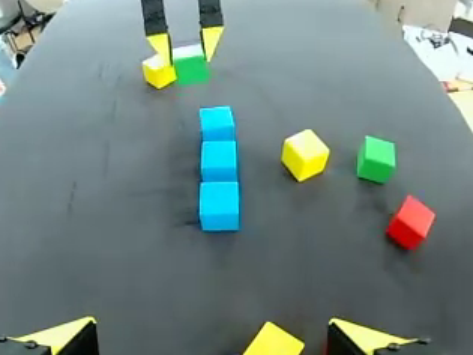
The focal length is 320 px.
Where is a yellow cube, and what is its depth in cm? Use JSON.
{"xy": [275, 348], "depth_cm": 18.7}
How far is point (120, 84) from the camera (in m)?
0.381
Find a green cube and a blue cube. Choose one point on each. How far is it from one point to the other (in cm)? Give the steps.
Green cube: pixel (379, 152), depth ≈ 26.1 cm
Blue cube: pixel (218, 194), depth ≈ 25.0 cm
Difference in the image plane ≈ 15.5 cm
Depth difference = 26.1 - 25.0 = 1.1 cm
Distance = √(difference in the image plane² + depth difference²) = √(15.5² + 1.1²) = 15.5 cm
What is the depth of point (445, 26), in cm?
140.0
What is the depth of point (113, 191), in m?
0.295
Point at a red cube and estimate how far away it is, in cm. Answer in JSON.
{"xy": [412, 223], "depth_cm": 22.3}
